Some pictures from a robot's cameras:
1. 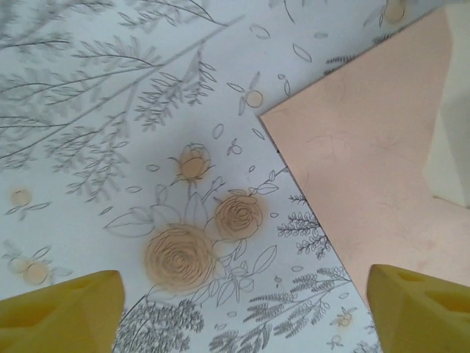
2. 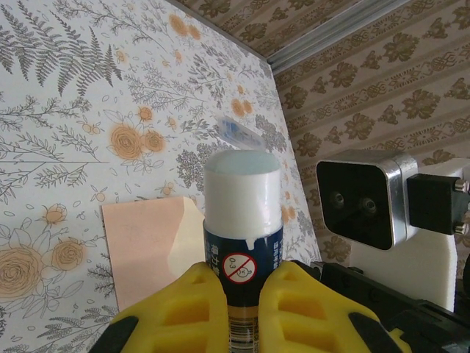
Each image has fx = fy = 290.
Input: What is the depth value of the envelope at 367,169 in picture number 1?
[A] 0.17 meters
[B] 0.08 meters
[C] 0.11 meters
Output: A
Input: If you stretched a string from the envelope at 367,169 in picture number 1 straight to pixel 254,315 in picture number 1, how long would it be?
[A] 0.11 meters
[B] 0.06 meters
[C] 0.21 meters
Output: A
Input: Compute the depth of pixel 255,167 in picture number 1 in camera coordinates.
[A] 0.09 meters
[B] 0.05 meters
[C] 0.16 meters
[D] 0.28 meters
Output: C
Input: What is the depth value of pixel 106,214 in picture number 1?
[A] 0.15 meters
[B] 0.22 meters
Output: A
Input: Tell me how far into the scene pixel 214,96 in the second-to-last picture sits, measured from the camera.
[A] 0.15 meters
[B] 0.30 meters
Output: A
